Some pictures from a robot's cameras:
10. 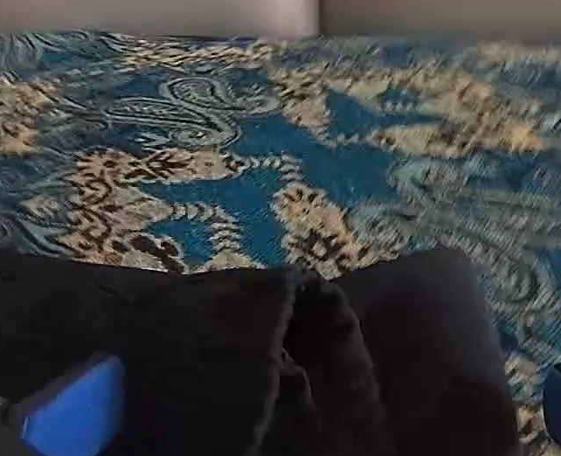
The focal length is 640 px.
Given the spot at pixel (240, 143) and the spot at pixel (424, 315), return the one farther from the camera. The spot at pixel (240, 143) sits farther back.
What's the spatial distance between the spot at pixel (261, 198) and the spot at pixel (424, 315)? That's roughly 11.6 cm.
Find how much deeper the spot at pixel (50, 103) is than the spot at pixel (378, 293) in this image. The spot at pixel (50, 103) is 18.2 cm farther back.
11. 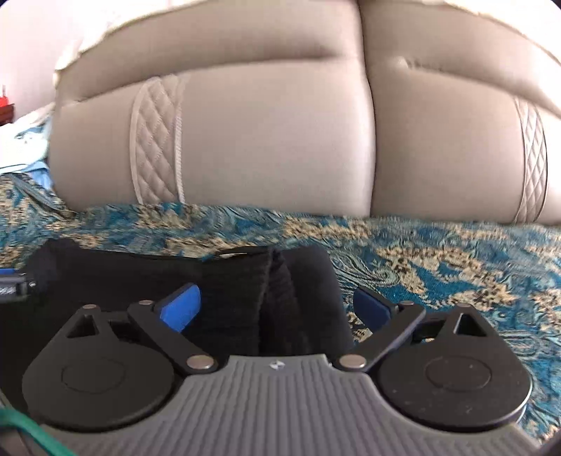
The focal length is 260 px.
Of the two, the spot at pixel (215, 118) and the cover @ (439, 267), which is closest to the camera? The cover @ (439, 267) is the nearer one.
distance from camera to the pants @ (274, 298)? About 15.0 cm.
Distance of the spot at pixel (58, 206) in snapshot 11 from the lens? Somewhere near 39.2 cm.
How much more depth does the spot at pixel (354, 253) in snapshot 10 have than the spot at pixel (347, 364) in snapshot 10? The spot at pixel (354, 253) in snapshot 10 is farther by 8.3 cm.
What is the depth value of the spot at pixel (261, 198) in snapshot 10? Maybe 25.2 cm.
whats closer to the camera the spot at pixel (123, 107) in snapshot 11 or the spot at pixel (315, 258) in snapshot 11 the spot at pixel (315, 258) in snapshot 11
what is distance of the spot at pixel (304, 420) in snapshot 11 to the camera Looks like 3.8 cm.
